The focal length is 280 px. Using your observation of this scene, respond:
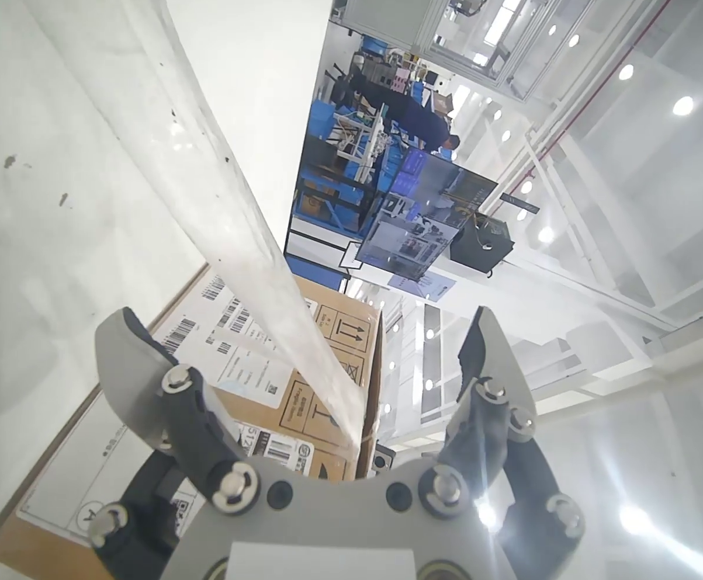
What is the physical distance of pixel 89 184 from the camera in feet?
0.323

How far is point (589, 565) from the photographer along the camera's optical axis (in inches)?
126.81

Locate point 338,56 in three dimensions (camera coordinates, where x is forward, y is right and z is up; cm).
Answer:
(343.6, -15.7, 291.0)

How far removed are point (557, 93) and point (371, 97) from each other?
3043 mm

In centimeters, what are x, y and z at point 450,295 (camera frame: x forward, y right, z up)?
(428.1, 150.2, -8.9)

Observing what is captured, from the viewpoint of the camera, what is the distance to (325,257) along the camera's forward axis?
4114 millimetres

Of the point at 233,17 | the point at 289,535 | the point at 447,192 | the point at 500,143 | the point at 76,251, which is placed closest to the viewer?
the point at 289,535

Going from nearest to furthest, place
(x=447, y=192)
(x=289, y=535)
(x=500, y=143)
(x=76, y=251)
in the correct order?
(x=289, y=535) < (x=76, y=251) < (x=447, y=192) < (x=500, y=143)

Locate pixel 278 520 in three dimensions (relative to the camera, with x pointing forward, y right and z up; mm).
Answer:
(51, -14, -45)

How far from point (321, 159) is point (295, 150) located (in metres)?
2.518

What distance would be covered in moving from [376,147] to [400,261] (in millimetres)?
1278

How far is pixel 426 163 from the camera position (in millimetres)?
2373

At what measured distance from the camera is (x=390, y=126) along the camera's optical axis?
3.495 metres

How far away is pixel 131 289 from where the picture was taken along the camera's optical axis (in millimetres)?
147

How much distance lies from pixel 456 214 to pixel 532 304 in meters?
2.351

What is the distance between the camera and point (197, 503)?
0.431 feet

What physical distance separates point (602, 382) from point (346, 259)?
13.001 feet

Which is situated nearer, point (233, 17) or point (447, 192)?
point (233, 17)

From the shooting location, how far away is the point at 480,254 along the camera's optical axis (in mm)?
3906

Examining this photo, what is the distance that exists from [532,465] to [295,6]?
0.322 m

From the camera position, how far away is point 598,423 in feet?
12.696

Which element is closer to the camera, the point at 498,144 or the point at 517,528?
the point at 517,528

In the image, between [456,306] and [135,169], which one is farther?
[456,306]
